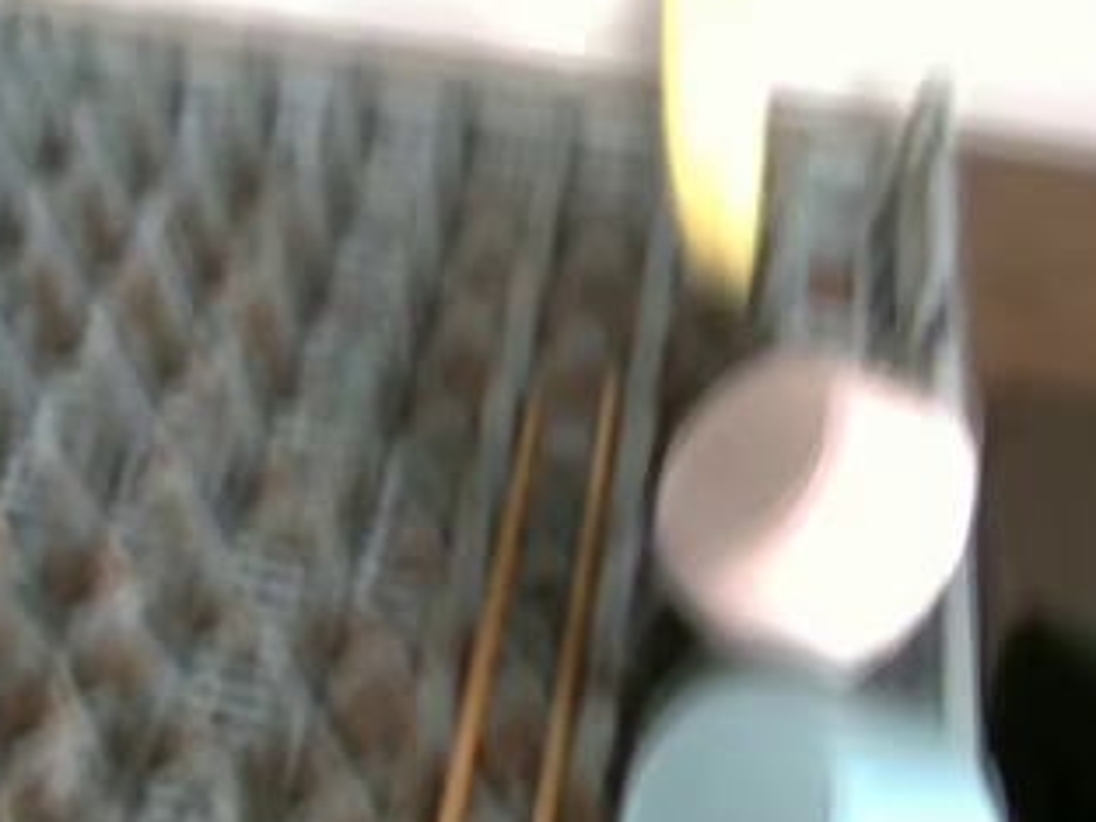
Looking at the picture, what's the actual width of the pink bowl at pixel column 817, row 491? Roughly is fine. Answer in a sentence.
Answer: The real width of the pink bowl at pixel column 817, row 491 is roughly 11 cm.
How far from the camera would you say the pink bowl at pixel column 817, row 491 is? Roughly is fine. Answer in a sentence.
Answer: The pink bowl at pixel column 817, row 491 lies at roughly 36 cm from the camera.
